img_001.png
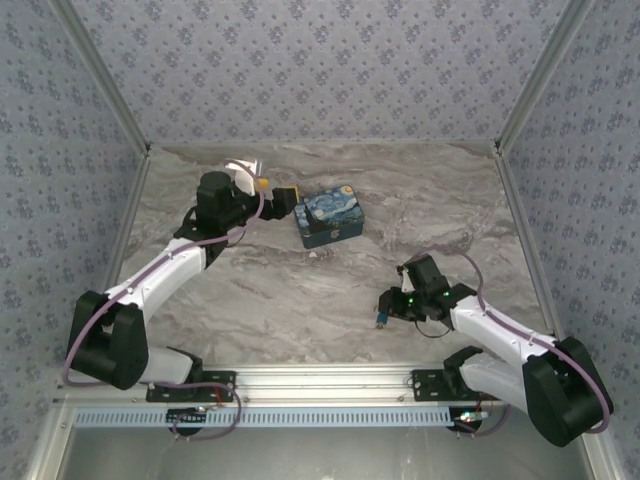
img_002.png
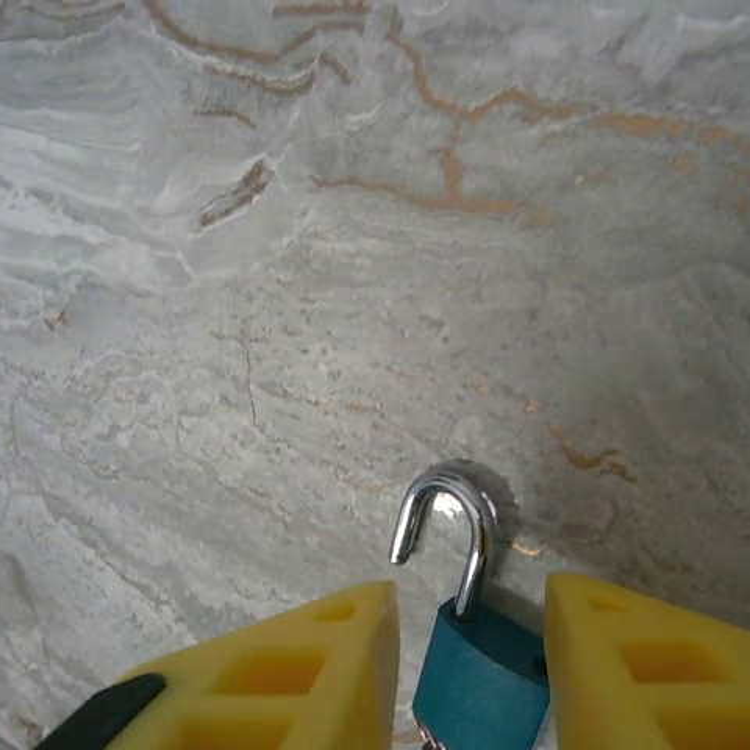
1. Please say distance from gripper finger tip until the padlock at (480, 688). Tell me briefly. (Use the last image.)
About 21 millimeters straight-line.
